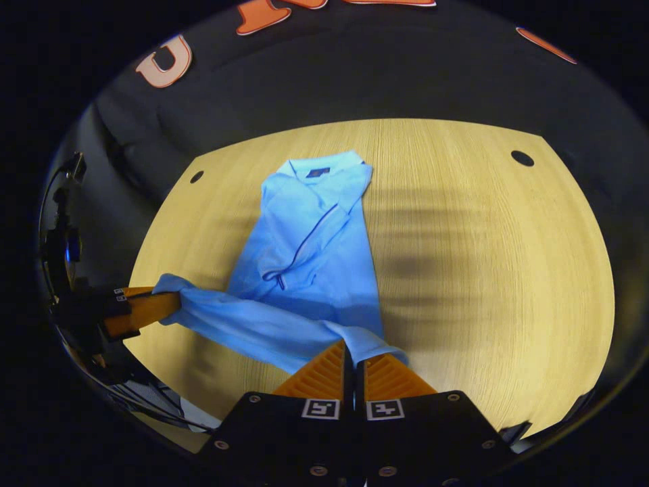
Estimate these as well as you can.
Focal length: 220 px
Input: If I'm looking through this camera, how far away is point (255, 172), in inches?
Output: 17.8
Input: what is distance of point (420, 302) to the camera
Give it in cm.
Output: 21.8
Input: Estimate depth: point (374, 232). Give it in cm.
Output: 28.4
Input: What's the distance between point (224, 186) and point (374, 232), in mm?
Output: 388
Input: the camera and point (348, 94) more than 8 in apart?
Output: Yes.
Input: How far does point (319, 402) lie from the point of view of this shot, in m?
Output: 0.064
